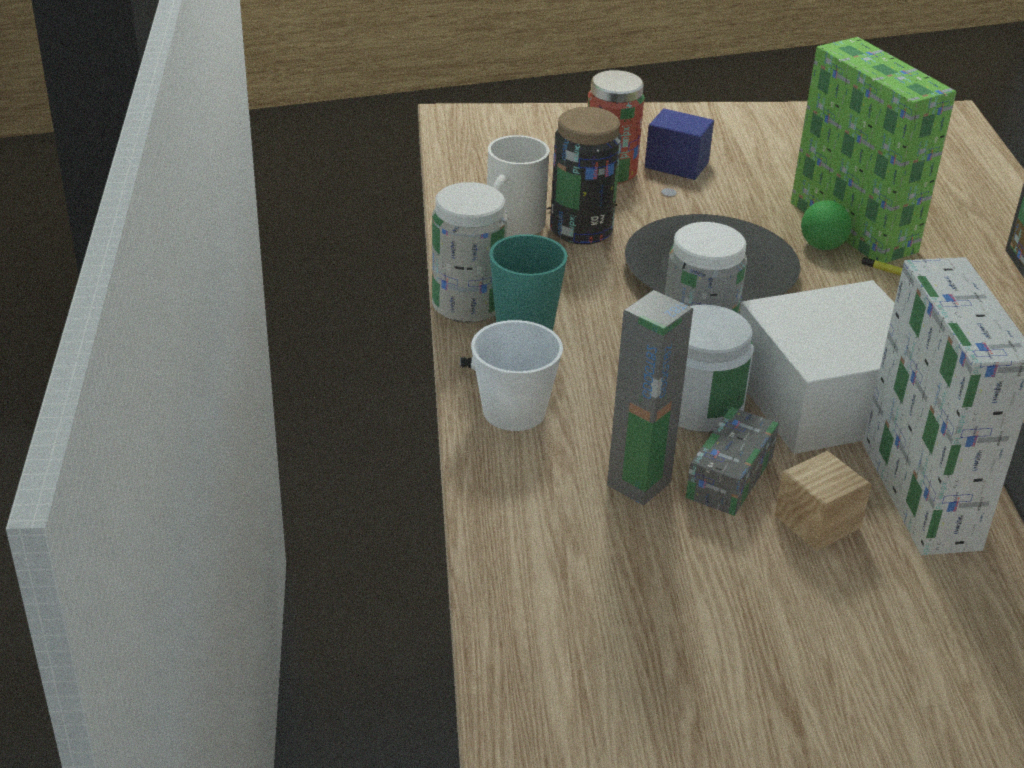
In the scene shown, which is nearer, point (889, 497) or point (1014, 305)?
point (889, 497)

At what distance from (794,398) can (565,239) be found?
0.412 meters

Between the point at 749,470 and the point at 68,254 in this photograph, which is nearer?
the point at 749,470

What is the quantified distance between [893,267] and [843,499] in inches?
18.70

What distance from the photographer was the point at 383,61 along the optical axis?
3.847 m

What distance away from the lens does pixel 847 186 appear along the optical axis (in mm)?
1665

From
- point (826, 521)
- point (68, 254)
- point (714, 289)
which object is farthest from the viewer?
point (68, 254)

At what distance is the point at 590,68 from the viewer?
406.2 cm

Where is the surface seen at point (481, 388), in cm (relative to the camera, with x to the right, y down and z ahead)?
(-2.9, 0.4, 137.7)

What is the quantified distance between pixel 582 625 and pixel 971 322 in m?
0.405

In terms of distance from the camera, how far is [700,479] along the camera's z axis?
130.0cm

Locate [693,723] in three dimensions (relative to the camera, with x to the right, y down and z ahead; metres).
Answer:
(0.139, 0.260, 1.111)

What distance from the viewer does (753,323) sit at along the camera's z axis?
1.413 meters

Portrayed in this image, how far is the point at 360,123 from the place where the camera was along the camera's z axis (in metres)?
3.760

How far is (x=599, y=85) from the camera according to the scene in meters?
1.724

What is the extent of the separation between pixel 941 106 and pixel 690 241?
0.351 meters

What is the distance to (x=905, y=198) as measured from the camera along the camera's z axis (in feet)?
5.296
